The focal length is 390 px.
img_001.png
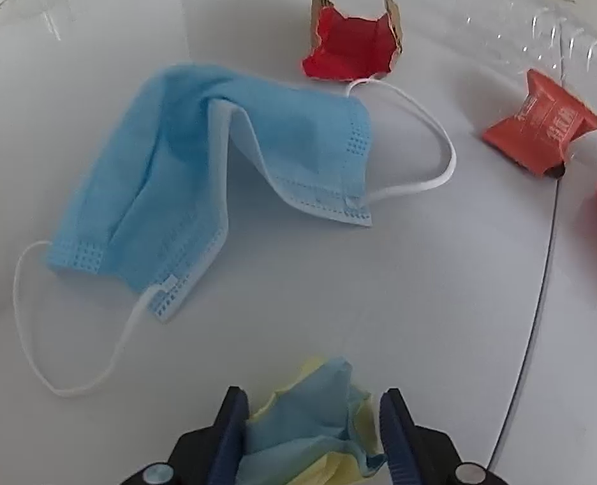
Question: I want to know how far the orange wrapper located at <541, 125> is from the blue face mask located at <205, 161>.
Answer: Roughly 16.6 cm in a straight line.

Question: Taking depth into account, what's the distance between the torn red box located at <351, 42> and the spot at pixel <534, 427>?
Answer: Best guess: 19.4 cm.

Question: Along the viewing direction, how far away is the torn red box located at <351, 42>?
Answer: Maybe 18.4 cm.

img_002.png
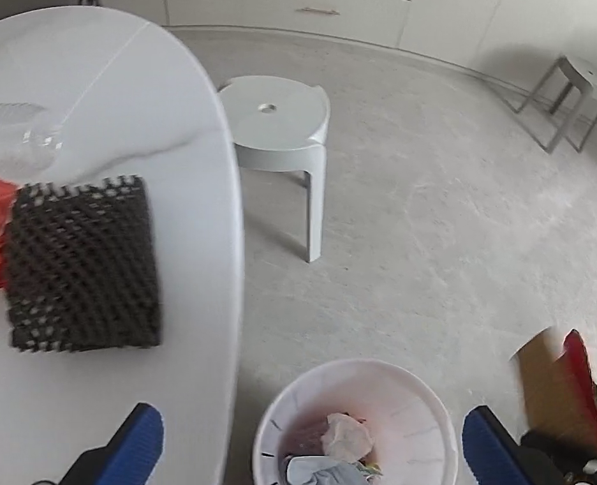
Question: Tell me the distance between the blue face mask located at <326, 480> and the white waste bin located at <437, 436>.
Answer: I get 22.4 cm.

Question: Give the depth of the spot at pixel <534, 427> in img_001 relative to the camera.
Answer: About 11.5 cm from the camera.

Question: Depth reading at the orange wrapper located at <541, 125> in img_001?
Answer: 17.1 cm or so.

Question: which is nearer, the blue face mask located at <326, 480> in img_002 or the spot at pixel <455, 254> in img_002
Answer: The blue face mask located at <326, 480> in img_002.

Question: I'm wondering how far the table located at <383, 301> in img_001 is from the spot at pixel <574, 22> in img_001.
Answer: roughly 46.1 cm

